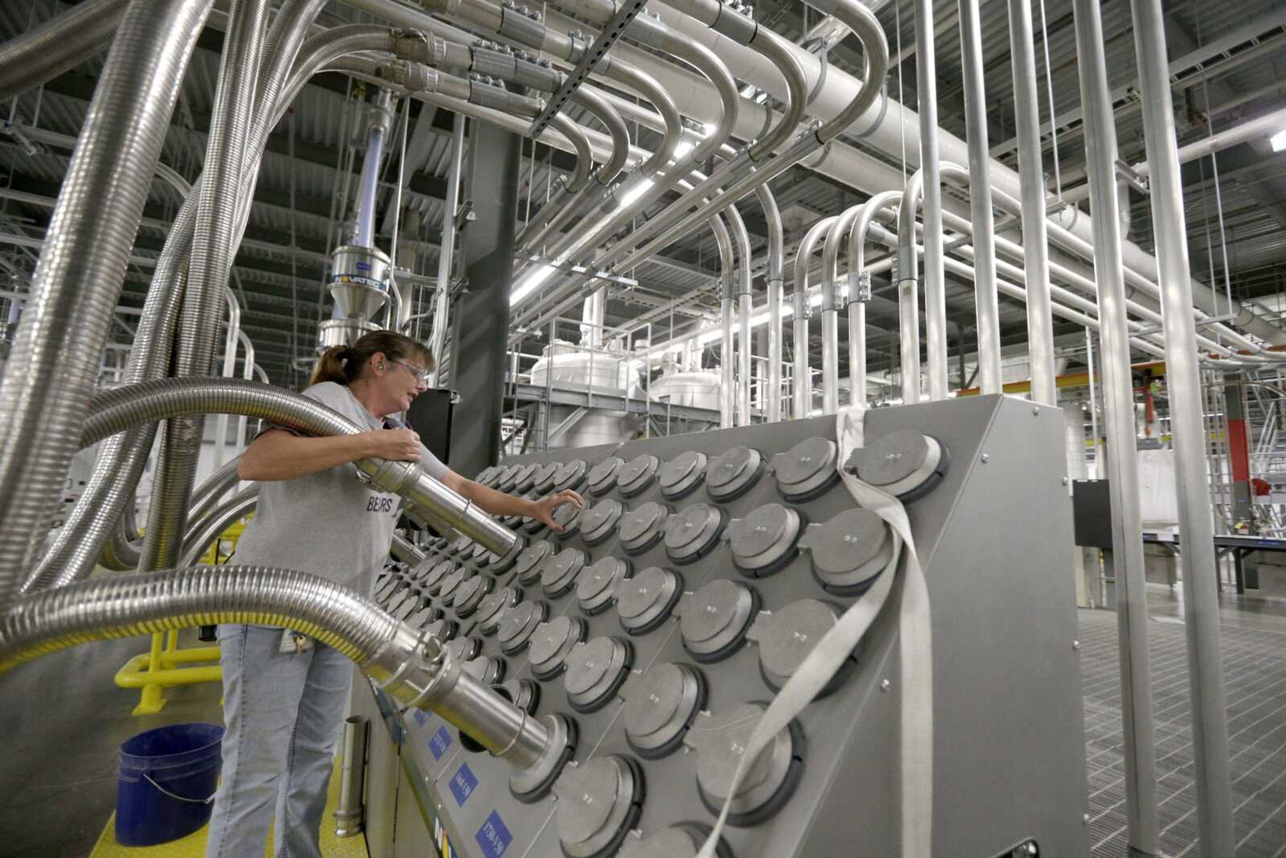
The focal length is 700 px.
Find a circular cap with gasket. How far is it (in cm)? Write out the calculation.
Location: (758, 775)
Endpoints: (701, 717), (782, 804)
Span in the image = √((782 - 701)² + (804 - 717)²) = 119 px
True span ≈ 16.6 cm
Distance from the camera = focal length · true span / span in the image = 700 · 16.6 / 119 = 97.6 cm
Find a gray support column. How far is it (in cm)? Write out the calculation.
Location: (484, 297)
Endpoints: (471, 475), (494, 125)
Span in the image = √((494 - 471)² + (475 - 125)²) = 351 px
True span ≈ 165.2 cm
Distance from the camera = focal length · true span / span in the image = 700 · 165.2 / 351 = 329.5 cm
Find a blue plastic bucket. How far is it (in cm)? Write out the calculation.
Location: (166, 782)
Endpoints: (126, 845), (205, 724)
Span in the image = √((205 - 126)² + (845 - 724)²) = 145 px
True span ≈ 47.4 cm
Distance from the camera = focal length · true span / span in the image = 700 · 47.4 / 145 = 228.8 cm
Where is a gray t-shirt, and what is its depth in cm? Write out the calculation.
Location: (328, 512)
Endpoints: (292, 566), (387, 422)
Span in the image = √((387 - 292)² + (566 - 422)²) = 173 px
True span ≈ 41.9 cm
Distance from the camera = focal length · true span / span in the image = 700 · 41.9 / 173 = 169.5 cm
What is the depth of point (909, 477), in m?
1.15
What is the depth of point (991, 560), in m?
1.12
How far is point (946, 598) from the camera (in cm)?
105.9
